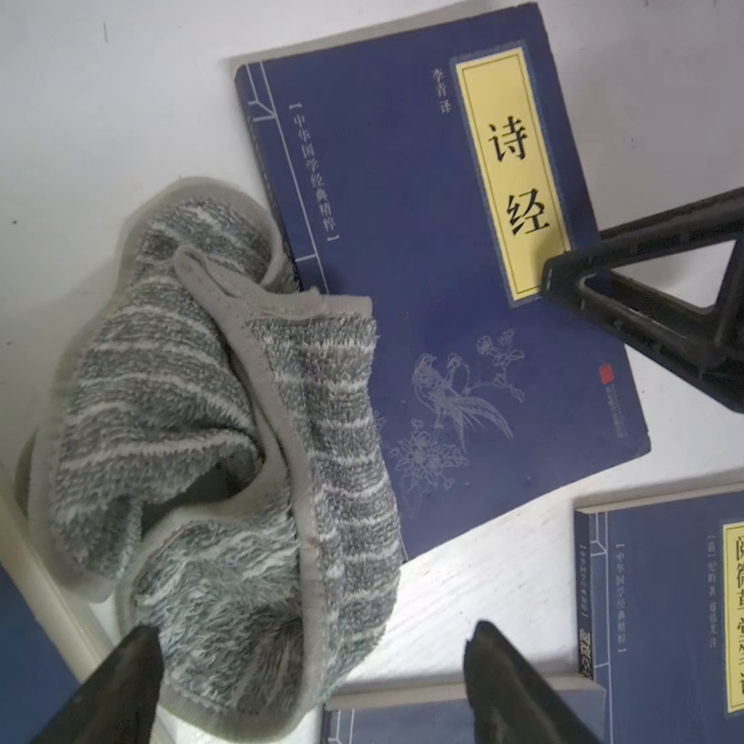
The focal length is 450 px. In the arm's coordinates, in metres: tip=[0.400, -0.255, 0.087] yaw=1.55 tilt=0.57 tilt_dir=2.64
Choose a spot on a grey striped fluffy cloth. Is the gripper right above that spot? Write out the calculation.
Grey striped fluffy cloth: pixel (211, 499)
Going straight down, the gripper lands at: (277, 571)
Offset right in the image ≈ -0.019 m
Offset up in the image ≈ 0.021 m
Image right, in the arm's axes = (cos(yaw), sin(yaw)) = (cos(1.55), sin(1.55)) = (0.021, 1.000)
Image up, in the arm's axes = (-sin(yaw), cos(yaw)) = (-1.000, 0.021)
Move = offset right × image right + offset up × image up = -0.019 × (0.021, 1.000) + 0.021 × (-1.000, 0.021) = (-0.021, -0.019) m
Target = tip + move = (0.400, -0.255) + (-0.021, -0.019) = (0.379, -0.274) m
Distance to move = √((-0.021)² + (-0.019)²) = 0.028 m
Lined up (within 0.02 m)? 0.028 ≥ 0.02, so no
